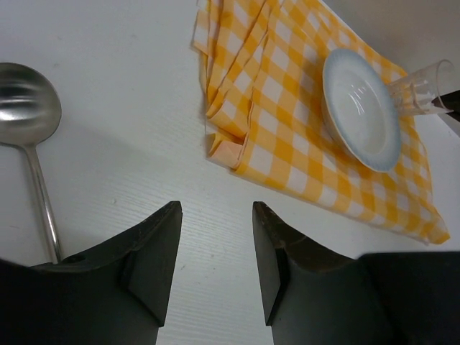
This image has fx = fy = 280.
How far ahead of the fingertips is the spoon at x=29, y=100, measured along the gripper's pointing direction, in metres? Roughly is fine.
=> 0.07 metres.
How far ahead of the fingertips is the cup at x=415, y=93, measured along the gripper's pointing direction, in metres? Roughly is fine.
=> 0.29 metres.
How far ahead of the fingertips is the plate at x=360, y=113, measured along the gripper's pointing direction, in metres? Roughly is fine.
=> 0.26 metres.
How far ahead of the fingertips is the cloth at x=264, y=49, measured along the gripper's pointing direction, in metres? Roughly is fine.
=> 0.25 metres.
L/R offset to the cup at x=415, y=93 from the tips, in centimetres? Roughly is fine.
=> 29 centimetres right.
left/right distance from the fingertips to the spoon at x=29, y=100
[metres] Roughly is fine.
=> 0.12 metres left.
